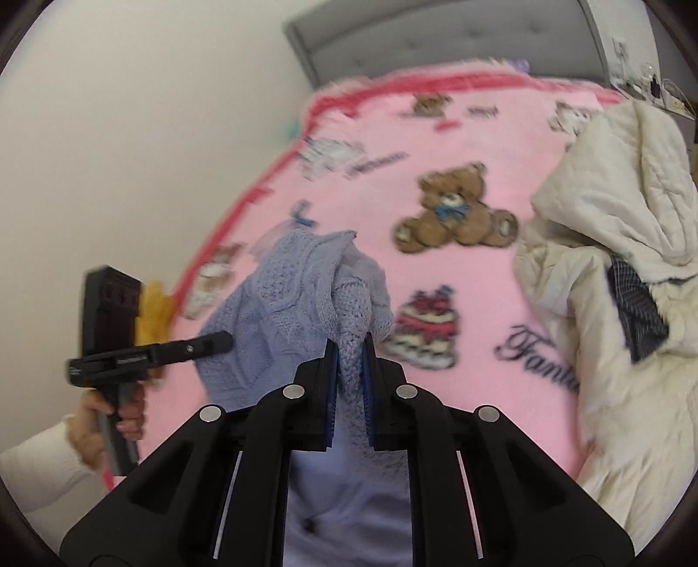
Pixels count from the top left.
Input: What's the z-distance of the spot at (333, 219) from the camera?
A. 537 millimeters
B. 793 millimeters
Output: A.
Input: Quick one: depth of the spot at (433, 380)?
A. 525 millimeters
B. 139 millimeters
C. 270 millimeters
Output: C.
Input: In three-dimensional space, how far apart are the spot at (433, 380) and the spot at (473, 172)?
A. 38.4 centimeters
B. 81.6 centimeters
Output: A.
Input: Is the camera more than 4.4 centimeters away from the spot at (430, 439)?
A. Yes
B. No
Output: A.
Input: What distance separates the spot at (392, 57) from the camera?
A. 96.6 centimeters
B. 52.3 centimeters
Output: A.
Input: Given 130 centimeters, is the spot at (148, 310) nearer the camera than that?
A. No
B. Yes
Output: B.
